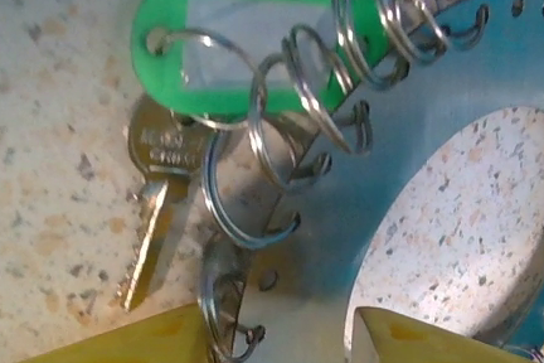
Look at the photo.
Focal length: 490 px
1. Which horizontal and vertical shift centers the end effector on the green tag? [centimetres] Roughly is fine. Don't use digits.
Left by one centimetre and up by six centimetres.
